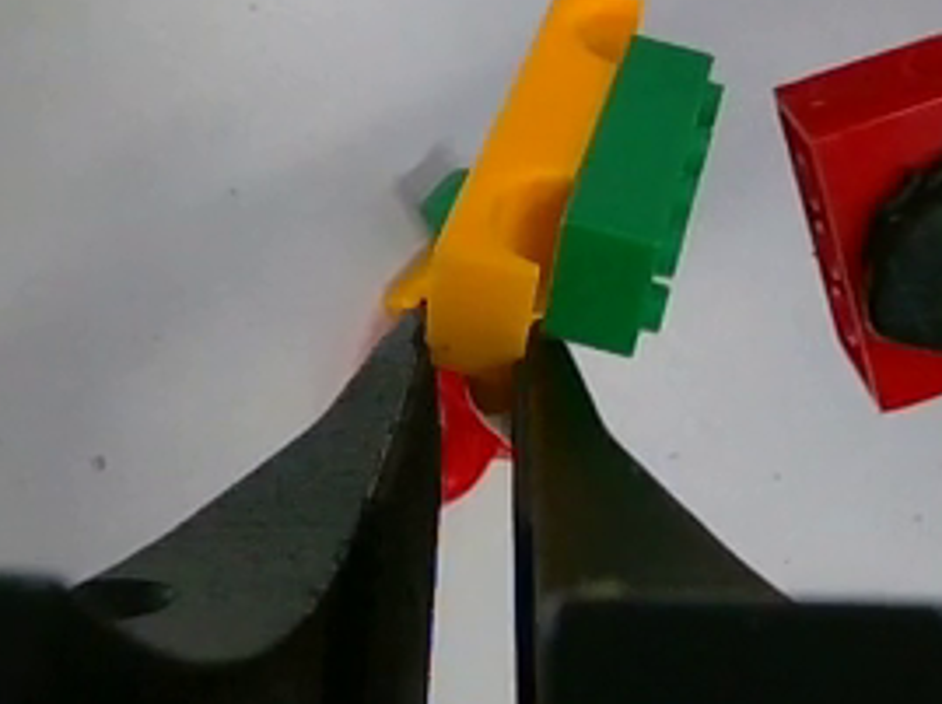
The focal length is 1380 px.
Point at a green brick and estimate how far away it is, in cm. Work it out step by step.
Location: (628, 211)
Opposite edges: (577, 181), (692, 211)
Span in the image = √((692 − 577)² + (211 − 181)²) = 119 px
Actual span ≈ 1.2 cm
Distance = focal length × actual span / span in the image = 1380 × 1.2 / 119 = 13.9 cm
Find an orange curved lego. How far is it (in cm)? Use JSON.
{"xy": [488, 264], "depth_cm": 12.5}
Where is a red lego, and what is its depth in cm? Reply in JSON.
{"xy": [877, 117], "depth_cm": 13.0}
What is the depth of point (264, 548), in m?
0.084
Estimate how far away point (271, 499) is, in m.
0.093
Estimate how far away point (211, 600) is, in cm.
7.4
